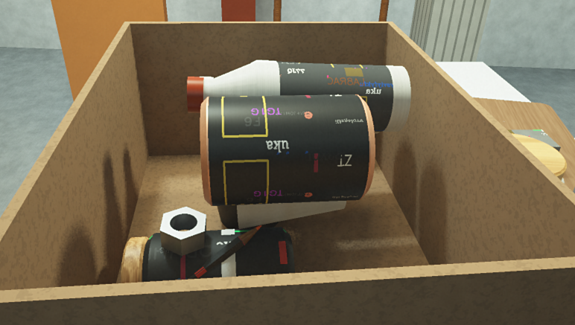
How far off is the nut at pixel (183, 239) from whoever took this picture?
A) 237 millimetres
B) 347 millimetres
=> B)
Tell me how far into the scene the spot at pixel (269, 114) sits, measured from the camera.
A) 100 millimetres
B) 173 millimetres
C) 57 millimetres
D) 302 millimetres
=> D)
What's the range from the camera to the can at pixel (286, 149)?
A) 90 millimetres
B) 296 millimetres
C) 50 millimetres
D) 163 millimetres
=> B)
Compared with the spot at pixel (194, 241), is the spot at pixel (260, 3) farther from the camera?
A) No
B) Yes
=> B)
